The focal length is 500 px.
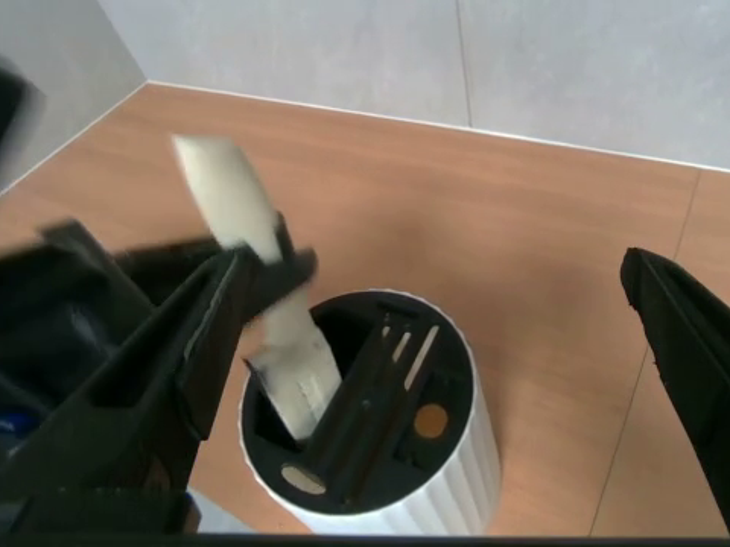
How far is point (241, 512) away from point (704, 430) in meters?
0.46

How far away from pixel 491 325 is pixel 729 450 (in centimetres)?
44.6

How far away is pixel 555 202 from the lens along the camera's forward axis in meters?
0.60

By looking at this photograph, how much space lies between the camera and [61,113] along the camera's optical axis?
997 millimetres

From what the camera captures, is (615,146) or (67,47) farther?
(67,47)

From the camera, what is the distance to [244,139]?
0.88 metres

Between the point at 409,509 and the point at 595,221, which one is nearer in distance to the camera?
the point at 409,509

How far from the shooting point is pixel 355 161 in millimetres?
758

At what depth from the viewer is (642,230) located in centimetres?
54.0

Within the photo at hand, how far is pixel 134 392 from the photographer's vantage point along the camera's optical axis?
0.09 metres

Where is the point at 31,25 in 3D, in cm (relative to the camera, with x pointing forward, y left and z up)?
(92.1, 58.9, 44.2)

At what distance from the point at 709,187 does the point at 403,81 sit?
42.6 centimetres

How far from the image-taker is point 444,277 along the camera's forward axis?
1.888 feet

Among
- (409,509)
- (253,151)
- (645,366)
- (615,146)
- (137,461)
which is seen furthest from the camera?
(253,151)

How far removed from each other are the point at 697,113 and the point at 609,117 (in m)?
0.10

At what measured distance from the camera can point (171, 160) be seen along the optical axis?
899mm

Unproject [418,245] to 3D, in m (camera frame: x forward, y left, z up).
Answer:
(0.617, -0.069, 0.035)

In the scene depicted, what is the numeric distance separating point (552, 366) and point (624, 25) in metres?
0.37

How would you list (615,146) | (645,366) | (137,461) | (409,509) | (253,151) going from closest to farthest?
(137,461), (409,509), (645,366), (615,146), (253,151)

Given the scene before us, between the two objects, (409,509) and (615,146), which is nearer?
(409,509)

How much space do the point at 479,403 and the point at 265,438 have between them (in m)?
0.12

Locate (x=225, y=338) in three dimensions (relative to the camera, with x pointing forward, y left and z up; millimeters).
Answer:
(105, 28, -13)

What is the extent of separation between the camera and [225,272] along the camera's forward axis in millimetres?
110
